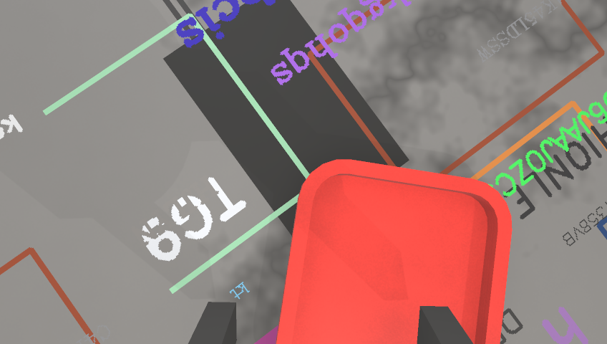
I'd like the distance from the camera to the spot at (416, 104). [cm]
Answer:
17.3 centimetres.
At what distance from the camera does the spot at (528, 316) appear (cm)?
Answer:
16.8 centimetres.
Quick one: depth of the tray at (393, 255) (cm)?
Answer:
16.4 centimetres.
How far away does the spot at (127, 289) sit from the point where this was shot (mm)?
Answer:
161 millimetres.
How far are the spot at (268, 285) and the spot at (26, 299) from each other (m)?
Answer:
0.102 metres.
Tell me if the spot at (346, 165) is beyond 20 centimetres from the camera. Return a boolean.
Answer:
False
